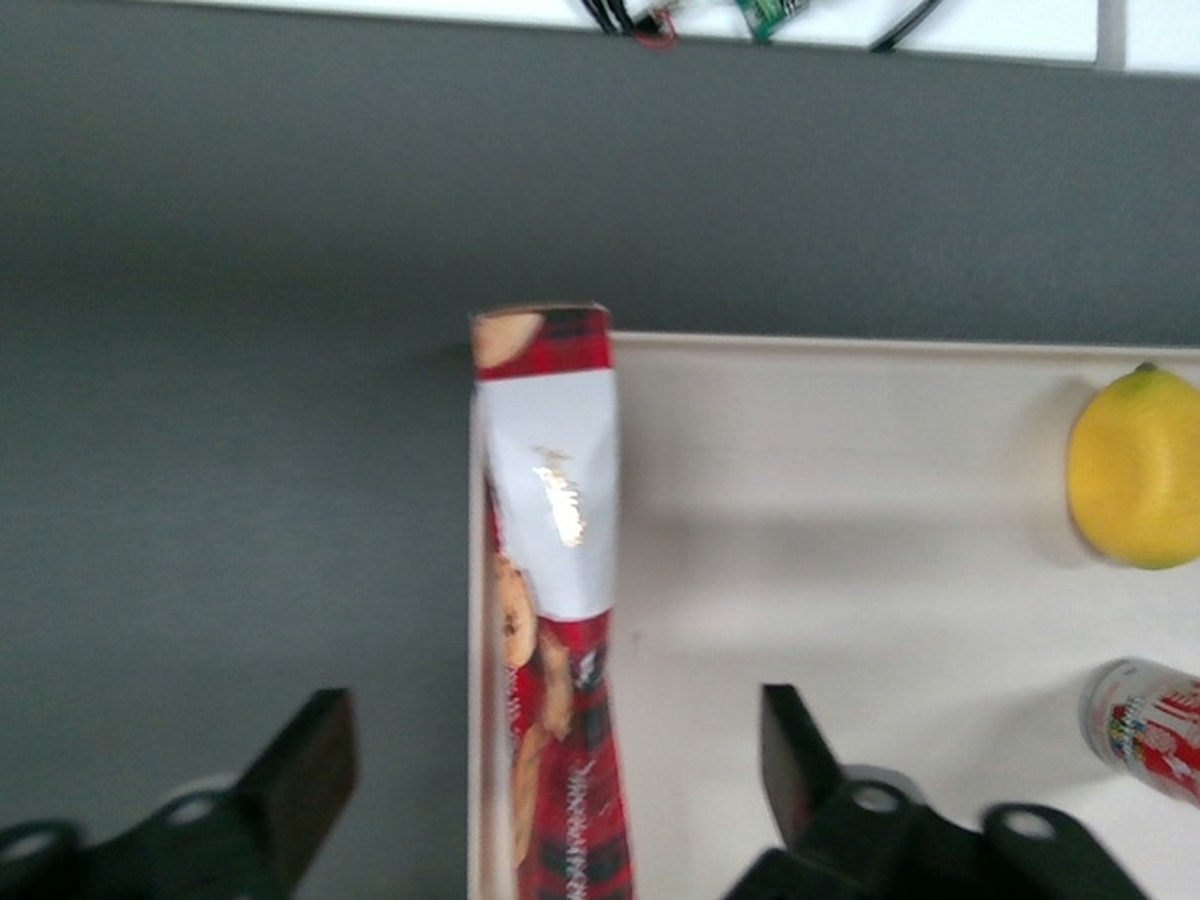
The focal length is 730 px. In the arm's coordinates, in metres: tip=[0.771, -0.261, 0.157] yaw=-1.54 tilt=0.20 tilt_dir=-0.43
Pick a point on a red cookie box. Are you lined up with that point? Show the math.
Red cookie box: at (552, 619)
Where the gripper would land: (548, 651)
Gap right in the image ≈ 0.001 m
Gap up in the image ≈ 0.009 m
Image right, in the arm's axes = (cos(yaw), sin(yaw)) = (cos(-1.54), sin(-1.54)) = (0.031, -1.000)
Image up, in the arm's axes = (-sin(yaw), cos(yaw)) = (1.000, 0.031)
Move = gap right * image right + gap up * image up = 0.001 * (0.031, -1.000) + 0.009 * (1.000, 0.031) = (0.009, -0.001) m
Target = tip + move = (0.771, -0.261) + (0.009, -0.001) = (0.780, -0.262) m
Distance to move = sqrt(0.009^2 + (-0.001)^2) = 0.009 m
Lined up (within 0.02 m)? 0.009 < 0.02, so yes
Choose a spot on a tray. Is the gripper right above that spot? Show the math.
Tray: at (844, 600)
Where the gripper would land: (548, 651)
Gap right in the image ≈ 0.136 m
Gap up in the image ≈ -0.011 m (as if seen from straight overhead; perspective puts the point's pixel above the landing spot)
Image right, in the arm's axes = (cos(yaw), sin(yaw)) = (cos(-1.54), sin(-1.54)) = (0.031, -1.000)
Image up, in the arm's axes = (-sin(yaw), cos(yaw)) = (1.000, 0.031)
Move = gap right * image right + gap up * image up = 0.136 * (0.031, -1.000) + (-0.011) * (1.000, 0.031) = (-0.007, -0.136) m
Target = tip + move = (0.771, -0.261) + (-0.007, -0.136) = (0.764, -0.397) m
Distance to move = sqrt((-0.007)^2 + (-0.136)^2) = 0.136 m
Lined up (within 0.02 m)? 0.136 >= 0.02, so no
